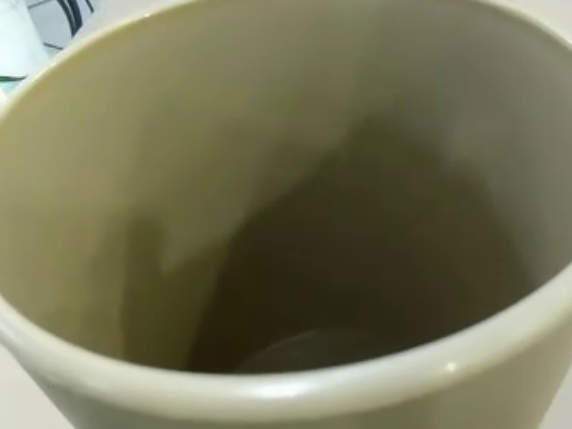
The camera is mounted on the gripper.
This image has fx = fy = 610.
Estimate depth: pixel (442, 212). Roughly is fine.
12cm
What's the camera's distance to pixel (100, 97)? Roughly is fine.
11cm
Looking from the camera, how much further away is pixel (336, 243) than pixel (235, 102)? Roughly is fine.
2cm
Less than 24cm from the camera: is that where pixel (219, 109) is? True or false?
True
how about pixel (291, 216), is it farther than 8cm from the camera
True or false?
True
Need depth of pixel (326, 21) from the camera. Roughly is fine.
11cm
